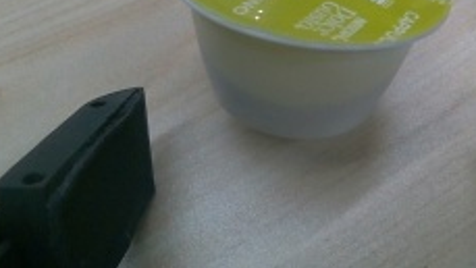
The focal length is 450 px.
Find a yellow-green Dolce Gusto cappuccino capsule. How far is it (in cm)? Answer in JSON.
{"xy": [314, 5], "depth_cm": 7.9}
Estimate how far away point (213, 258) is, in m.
0.096
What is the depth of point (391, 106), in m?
0.113
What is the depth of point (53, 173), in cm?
6.2
